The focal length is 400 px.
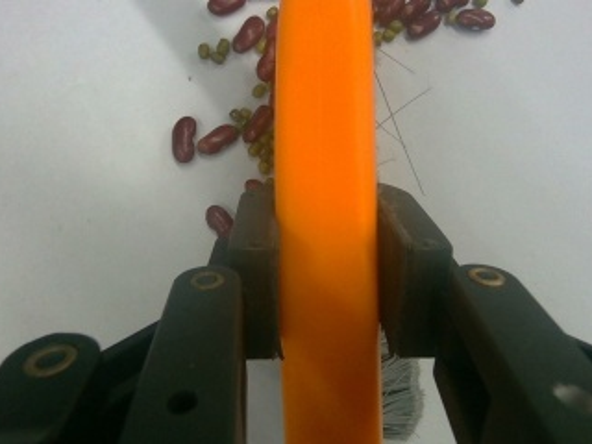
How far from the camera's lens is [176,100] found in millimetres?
145

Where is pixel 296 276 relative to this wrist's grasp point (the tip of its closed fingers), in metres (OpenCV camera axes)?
(-0.008, 0.001, -0.039)

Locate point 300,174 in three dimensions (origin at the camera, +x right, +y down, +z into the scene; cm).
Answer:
(0.1, -0.8, 7.2)

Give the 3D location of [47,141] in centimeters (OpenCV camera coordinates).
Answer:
(-8.6, -2.8, 13.8)

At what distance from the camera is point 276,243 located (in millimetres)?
70

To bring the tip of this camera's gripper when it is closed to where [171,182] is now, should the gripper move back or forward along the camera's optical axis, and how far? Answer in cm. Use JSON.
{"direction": "forward", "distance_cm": 2.9}

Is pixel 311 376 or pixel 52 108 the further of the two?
pixel 52 108

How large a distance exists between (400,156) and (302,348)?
0.323 feet

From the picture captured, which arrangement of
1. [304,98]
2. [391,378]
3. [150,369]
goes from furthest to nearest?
1. [391,378]
2. [304,98]
3. [150,369]

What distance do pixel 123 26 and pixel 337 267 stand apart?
130 mm

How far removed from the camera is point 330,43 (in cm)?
7.4

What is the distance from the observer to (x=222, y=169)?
144 millimetres

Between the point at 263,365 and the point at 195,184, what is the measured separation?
0.220 feet

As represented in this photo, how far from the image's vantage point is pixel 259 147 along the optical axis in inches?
5.71

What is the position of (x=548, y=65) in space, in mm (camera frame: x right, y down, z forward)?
(105, -65, 166)

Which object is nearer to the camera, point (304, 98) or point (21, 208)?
point (304, 98)

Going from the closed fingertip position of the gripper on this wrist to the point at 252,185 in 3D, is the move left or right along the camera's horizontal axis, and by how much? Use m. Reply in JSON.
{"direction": "left", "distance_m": 0.023}

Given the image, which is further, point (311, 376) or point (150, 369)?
point (311, 376)

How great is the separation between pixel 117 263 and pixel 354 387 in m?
0.094

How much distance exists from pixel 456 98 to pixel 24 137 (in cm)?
16.0

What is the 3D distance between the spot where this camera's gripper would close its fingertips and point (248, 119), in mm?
63

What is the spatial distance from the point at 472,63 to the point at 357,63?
0.112m

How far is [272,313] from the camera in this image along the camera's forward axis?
0.230 ft

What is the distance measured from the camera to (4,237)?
132 millimetres

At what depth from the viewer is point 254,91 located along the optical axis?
148 mm

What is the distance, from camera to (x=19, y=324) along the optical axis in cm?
12.9

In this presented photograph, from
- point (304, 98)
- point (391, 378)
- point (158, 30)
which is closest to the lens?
point (304, 98)
